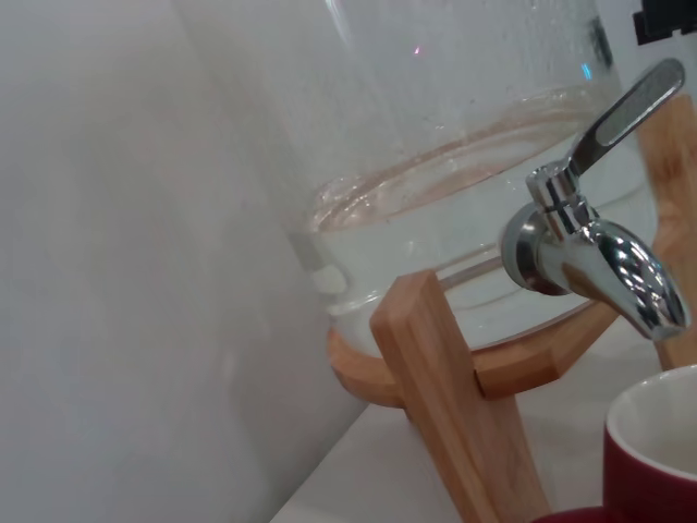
Q1. The faucet at (594,256) or point (241,171): which one is farther away from the camera?
A1. point (241,171)

Q2. Checking: how far is point (445,445) from my camera right now? Roughly is fine. Don't use digits.
A2. twenty-one centimetres

Q3. For this image, determine the depth of point (529,380). Roughly is fine. Don't use digits.
A3. twenty-two centimetres

